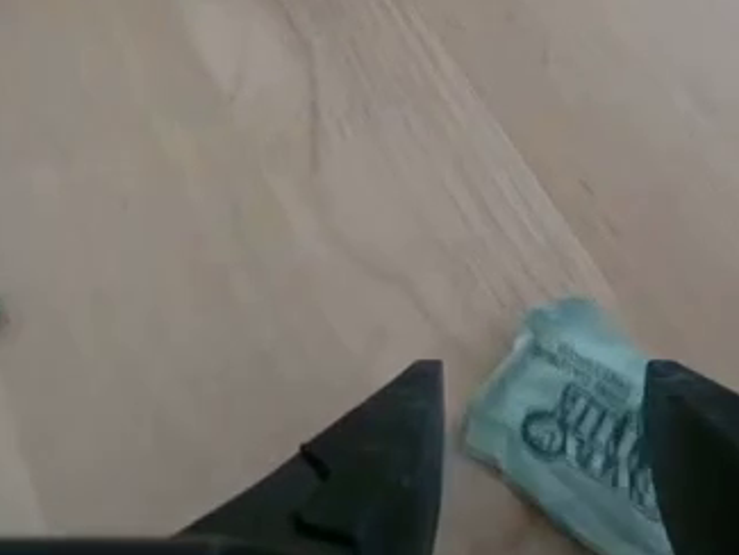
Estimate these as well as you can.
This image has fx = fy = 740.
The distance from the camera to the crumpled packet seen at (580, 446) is 110 mm.
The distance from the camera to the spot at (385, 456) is 74 mm.
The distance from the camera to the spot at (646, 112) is 151 mm.
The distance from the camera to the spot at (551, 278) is 128 mm.
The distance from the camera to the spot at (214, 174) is 131 mm.
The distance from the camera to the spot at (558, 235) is 133 mm.
